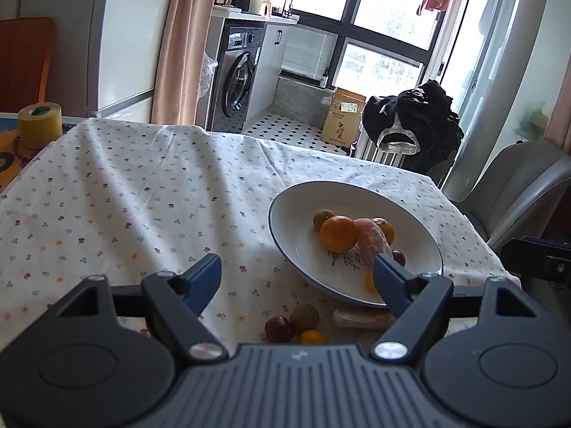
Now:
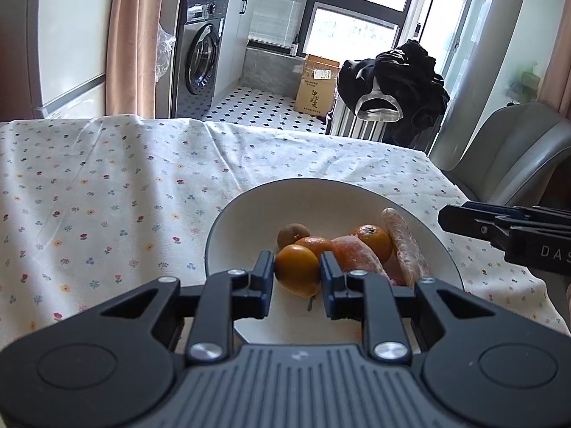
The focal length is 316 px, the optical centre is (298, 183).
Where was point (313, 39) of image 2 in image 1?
[342, 73]
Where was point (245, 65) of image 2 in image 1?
[276, 93]
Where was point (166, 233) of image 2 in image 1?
[235, 209]
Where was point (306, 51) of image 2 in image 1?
[335, 83]
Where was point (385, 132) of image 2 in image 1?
[403, 163]
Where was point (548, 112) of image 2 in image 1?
[553, 148]
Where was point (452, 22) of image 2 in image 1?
[472, 61]
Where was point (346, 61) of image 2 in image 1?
[372, 97]
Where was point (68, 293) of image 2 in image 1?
[162, 239]
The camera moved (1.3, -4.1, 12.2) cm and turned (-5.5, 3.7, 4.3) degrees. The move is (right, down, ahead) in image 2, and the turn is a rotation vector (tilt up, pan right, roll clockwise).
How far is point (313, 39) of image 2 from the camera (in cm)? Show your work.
Match in image 1: (342, 73)
Lens distortion: too large to triangulate
Depth by eye ≈ 262.5 cm
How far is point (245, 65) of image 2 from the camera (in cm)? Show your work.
Match in image 1: (276, 93)
Lens distortion: too large to triangulate
Depth by eye ≈ 266.9 cm
